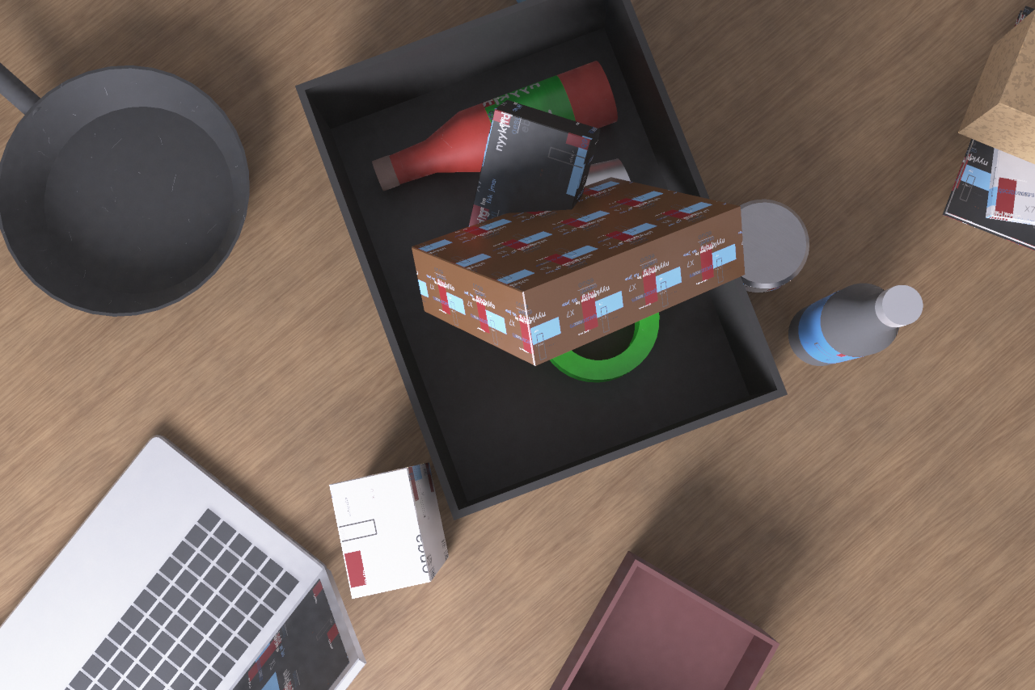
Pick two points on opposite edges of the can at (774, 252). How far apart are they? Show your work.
Real span ≈ 8.3 cm
Opposite edges: (774, 200), (775, 288)
Span in pixels = √((775 − 774)² + (288 − 200)²) = 88 px
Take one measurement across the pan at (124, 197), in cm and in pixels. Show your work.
Real span ≈ 23.9 cm
Opposite edges: (124, 65), (124, 315)
Span in pixels = 315 − 65 = 250 px
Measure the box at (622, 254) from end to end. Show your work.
Real span ≈ 25.2 cm
Opposite edges: (439, 318), (740, 213)
Span in pixels = √((740 − 439)² + (318 − 213)²) = 319 px
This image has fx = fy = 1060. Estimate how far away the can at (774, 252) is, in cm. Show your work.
Distance = focal length × real span ÷ span in pixels = 1060 × 8.3 ÷ 88 = 100.0 cm
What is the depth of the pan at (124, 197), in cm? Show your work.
Distance = focal length × real span ÷ span in pixels = 1060 × 23.9 ÷ 250 = 101.3 cm
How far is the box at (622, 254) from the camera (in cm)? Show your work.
Distance = focal length × real span ÷ span in pixels = 1060 × 25.2 ÷ 319 = 83.7 cm
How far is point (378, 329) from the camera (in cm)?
102.4
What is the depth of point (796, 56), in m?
1.041
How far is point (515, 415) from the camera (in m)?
1.012
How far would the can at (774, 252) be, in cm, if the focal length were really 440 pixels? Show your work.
Distance = focal length × real span ÷ span in pixels = 440 × 8.3 ÷ 88 = 41.5 cm
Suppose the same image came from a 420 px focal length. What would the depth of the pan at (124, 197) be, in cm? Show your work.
Distance = focal length × real span ÷ span in pixels = 420 × 23.9 ÷ 250 = 40.2 cm
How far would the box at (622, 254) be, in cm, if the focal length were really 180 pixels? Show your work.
Distance = focal length × real span ÷ span in pixels = 180 × 25.2 ÷ 319 = 14.2 cm
